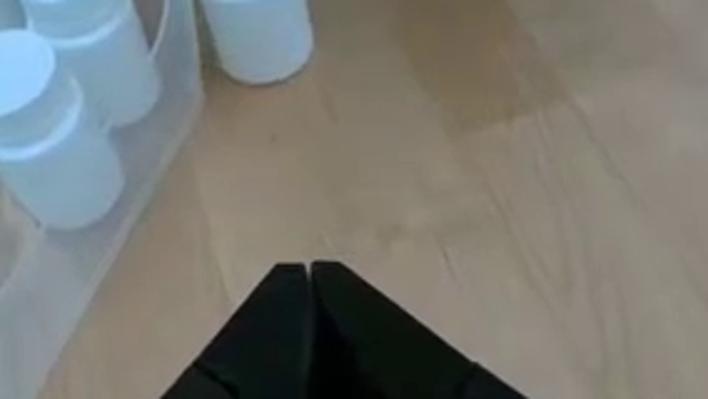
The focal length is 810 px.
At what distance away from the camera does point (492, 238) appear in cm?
28.4

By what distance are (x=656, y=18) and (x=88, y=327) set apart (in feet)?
0.796

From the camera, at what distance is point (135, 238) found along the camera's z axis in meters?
0.290

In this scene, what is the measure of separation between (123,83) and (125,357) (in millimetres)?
97

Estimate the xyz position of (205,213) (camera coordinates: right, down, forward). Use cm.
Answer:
(-5.5, 0.5, 29.3)

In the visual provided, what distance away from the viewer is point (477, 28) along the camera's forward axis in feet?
1.090

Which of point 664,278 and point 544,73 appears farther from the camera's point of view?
point 544,73

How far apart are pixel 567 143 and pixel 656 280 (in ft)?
0.185

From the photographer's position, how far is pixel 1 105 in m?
0.232

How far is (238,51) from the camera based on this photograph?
0.315 meters

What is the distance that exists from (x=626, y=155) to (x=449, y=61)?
0.239ft

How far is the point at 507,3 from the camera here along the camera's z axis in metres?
0.339

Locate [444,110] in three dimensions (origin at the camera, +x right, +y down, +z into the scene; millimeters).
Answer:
(33, -33, 312)

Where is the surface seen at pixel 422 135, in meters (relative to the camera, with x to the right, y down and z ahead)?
(0.024, -0.024, 0.307)

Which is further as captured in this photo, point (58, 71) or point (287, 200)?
point (287, 200)

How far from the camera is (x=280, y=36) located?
0.311 meters

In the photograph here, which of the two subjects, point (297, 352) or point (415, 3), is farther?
point (415, 3)

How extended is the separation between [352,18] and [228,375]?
0.926ft

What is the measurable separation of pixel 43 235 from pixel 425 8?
178 mm

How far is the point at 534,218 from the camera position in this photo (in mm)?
287

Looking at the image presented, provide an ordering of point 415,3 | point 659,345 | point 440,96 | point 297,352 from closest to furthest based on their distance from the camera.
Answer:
point 297,352 → point 659,345 → point 440,96 → point 415,3

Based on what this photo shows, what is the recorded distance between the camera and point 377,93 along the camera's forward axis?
31.8cm

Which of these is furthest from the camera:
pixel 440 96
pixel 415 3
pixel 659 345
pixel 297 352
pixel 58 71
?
pixel 415 3
